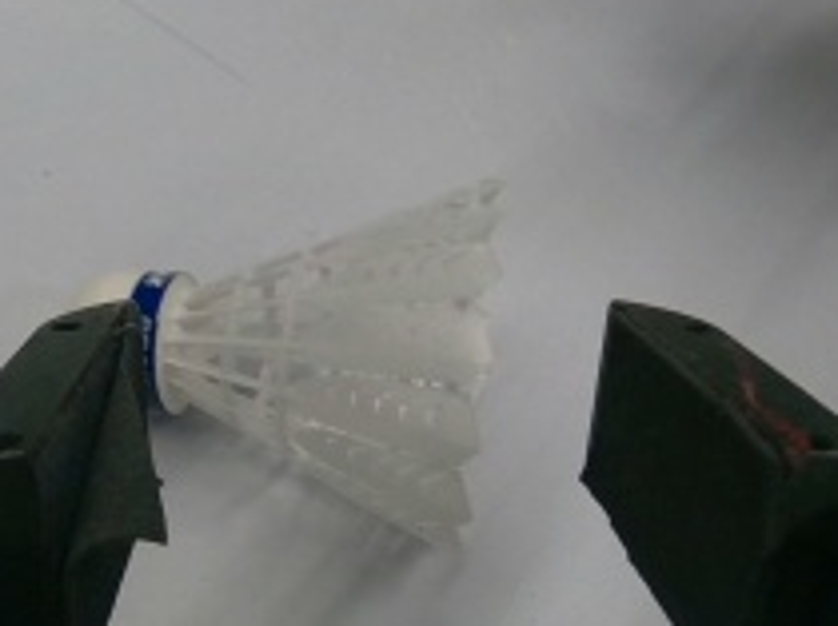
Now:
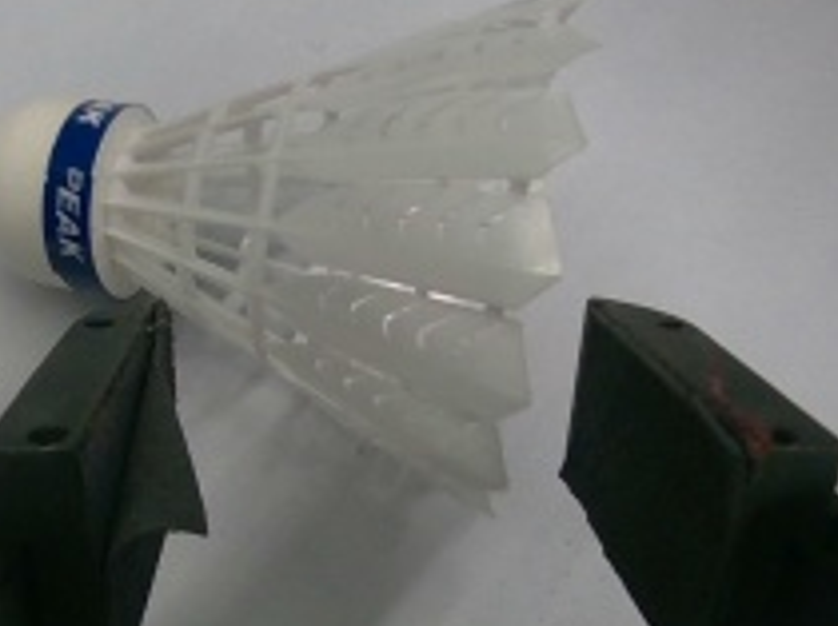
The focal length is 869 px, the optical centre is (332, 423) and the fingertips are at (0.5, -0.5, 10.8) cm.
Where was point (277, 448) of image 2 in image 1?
[293, 528]
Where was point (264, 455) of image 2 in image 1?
[282, 535]
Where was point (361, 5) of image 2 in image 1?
[343, 201]
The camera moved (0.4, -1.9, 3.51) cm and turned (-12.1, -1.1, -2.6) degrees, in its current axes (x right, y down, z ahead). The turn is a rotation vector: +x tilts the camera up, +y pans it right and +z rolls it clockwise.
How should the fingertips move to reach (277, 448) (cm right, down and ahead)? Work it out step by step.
Same point in image 1: (293, 528)
Lens distortion: small
Corrected for the turn = (293, 528) rotated by (12.1, 1.1, 2.6) degrees = (309, 342)
Shift in y = 342 − 448 = -106 px
Pixels from centre = 342 − 423 = -81 px
Depth = (focal length × move down − pixels from centre × move ahead) ÷ shift = (869 × (-1.9) − (-81) × 3.51) ÷ (-106) = (-1651.1 − (-284.31)) ÷ (-106) = -1366.79 ÷ (-106) = 12.9 cm
Right of the camera = (x − centre x) × depth ÷ focal length = (277 − 332) × 12.9 ÷ 869 = -0.8 cm
Down from the camera = (y − centre y) × depth ÷ focal length = (448 − 423) × 12.9 ÷ 869 = 0.4 cm
From the fingertips = (right, down, depth) − fingertips = (-0.8, 0.4, 12.9) − (0.5, -0.5, 10.8) = (-1.3, 0.9, 2.1) cm
Would the fingertips close on that exact spot? no
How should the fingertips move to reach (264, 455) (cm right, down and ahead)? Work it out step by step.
Same point in image 1: (282, 535)
Lens distortion: small
Corrected for the turn = (282, 535) rotated by (12.1, 1.1, 2.6) degrees = (298, 349)
Shift in y = 349 − 455 = -106 px
Pixels from centre = 349 − 423 = -74 px
Depth = (focal length × move down − pixels from centre × move ahead) ÷ shift = (869 × (-1.9) − (-74) × 3.51) ÷ (-106) = (-1651.1 − (-259.74)) ÷ (-106) = -1391.36 ÷ (-106) = 13.1 cm
Right of the camera = (x − centre x) × depth ÷ focal length = (264 − 332) × 13.1 ÷ 869 = -1.0 cm
Down from the camera = (y − centre y) × depth ÷ focal length = (455 − 423) × 13.1 ÷ 869 = 0.5 cm
From the fingertips = (right, down, depth) − fingertips = (-1.0, 0.5, 13.1) − (0.5, -0.5, 10.8) = (-1.5, 1.0, 2.3) cm
Would the fingertips close on that exact spot? no
